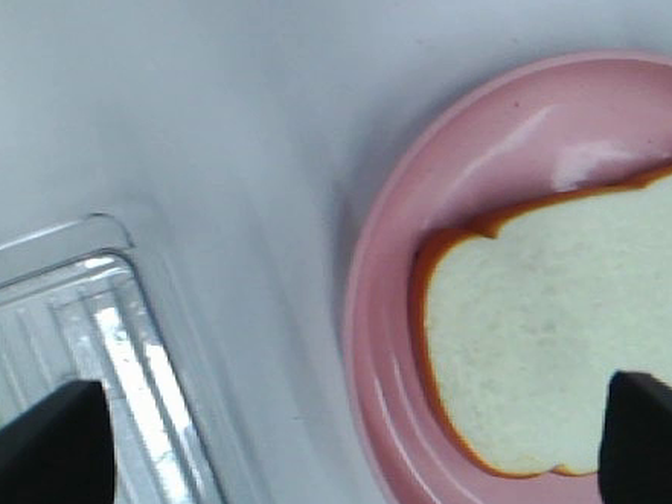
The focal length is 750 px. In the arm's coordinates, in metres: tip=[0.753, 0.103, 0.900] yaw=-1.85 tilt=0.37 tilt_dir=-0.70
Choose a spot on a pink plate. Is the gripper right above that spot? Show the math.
Pink plate: pixel (576, 121)
Spot straight below the gripper: (277, 303)
Gap right in the image ~ 0.114 m
Gap up in the image ~ 0.072 m
Image right, in the arm's axes = (cos(yaw), sin(yaw)) = (cos(-1.85), sin(-1.85)) = (-0.276, -0.961)
Image up, in the arm's axes = (-sin(yaw), cos(yaw)) = (0.961, -0.276)
Move = gap right * image right + gap up * image up = 0.114 * (-0.276, -0.961) + 0.072 * (0.961, -0.276) = (0.038, -0.129) m
Target = tip + move = (0.753, 0.103) + (0.038, -0.129) = (0.791, -0.026) m
Distance to move = sqrt(0.038**2 + (-0.129)**2) = 0.134 m
Lined up (within 0.02 m)? 0.134 >= 0.02, so no
